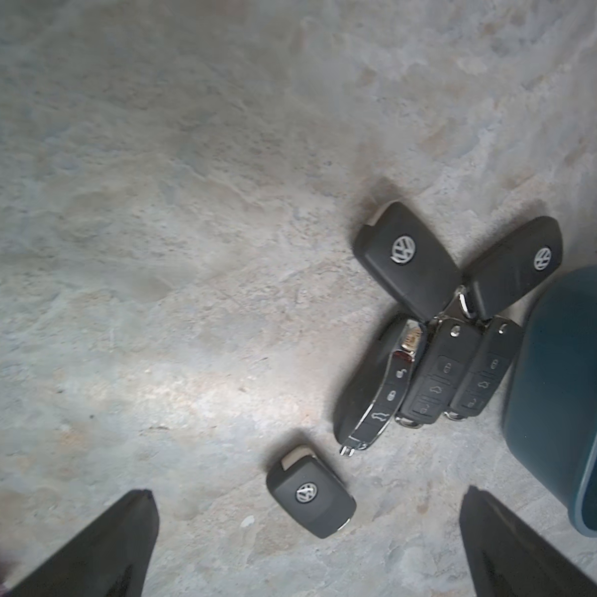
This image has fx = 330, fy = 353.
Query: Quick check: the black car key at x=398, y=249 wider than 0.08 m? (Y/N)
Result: N
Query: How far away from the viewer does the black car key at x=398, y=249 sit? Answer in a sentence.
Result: I'd estimate 0.157 m.
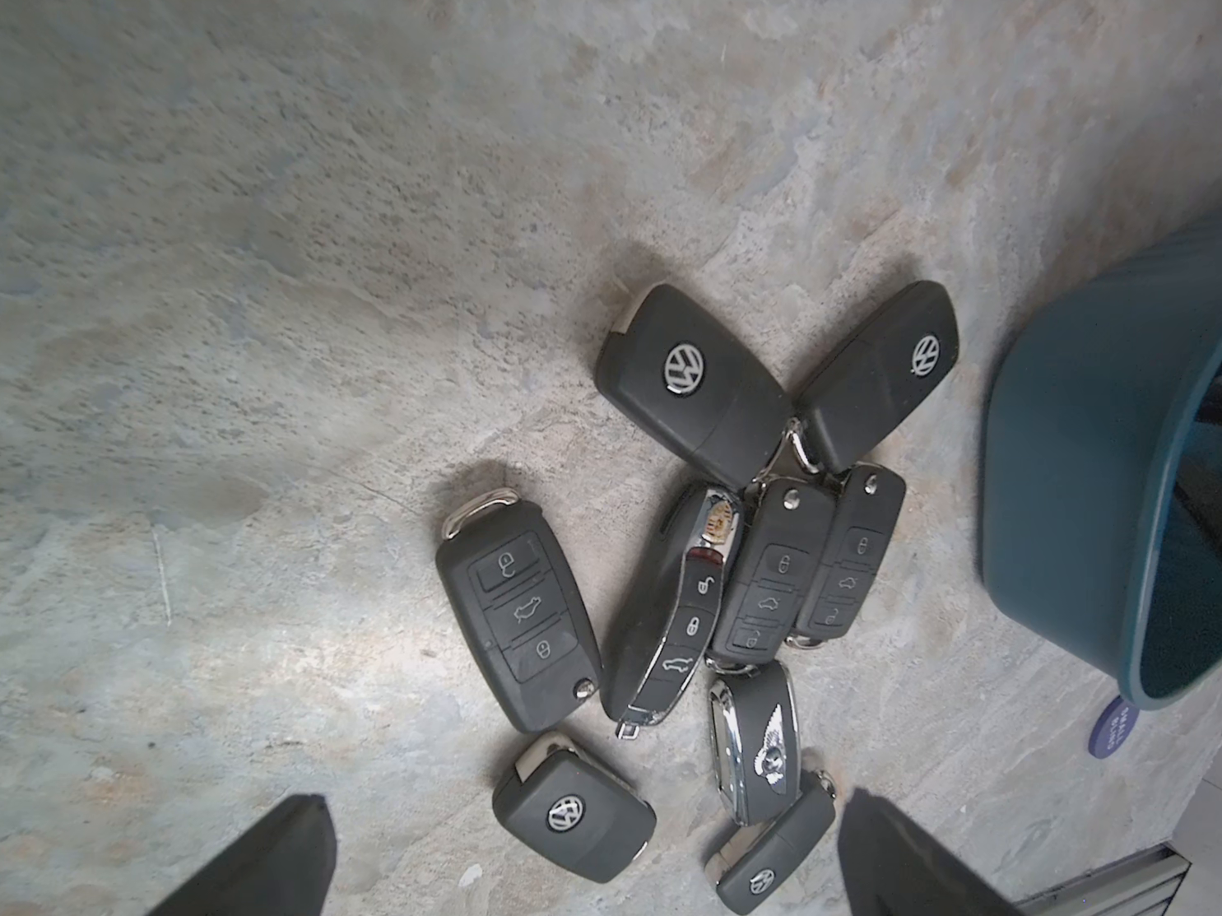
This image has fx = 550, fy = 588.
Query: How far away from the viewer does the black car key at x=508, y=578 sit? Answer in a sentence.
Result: I'd estimate 0.146 m.
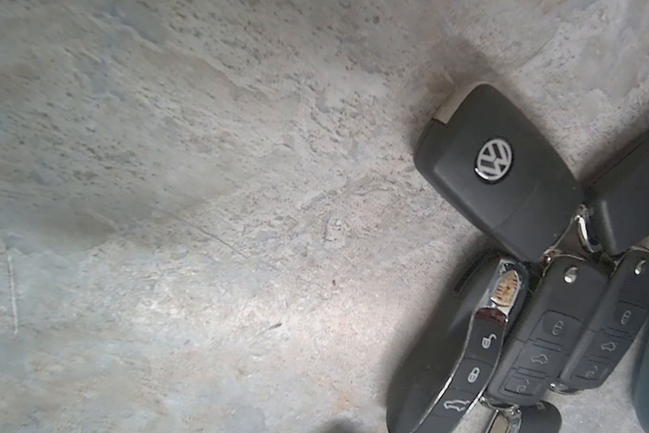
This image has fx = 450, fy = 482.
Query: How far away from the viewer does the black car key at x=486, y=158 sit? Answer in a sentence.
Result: I'd estimate 0.134 m.
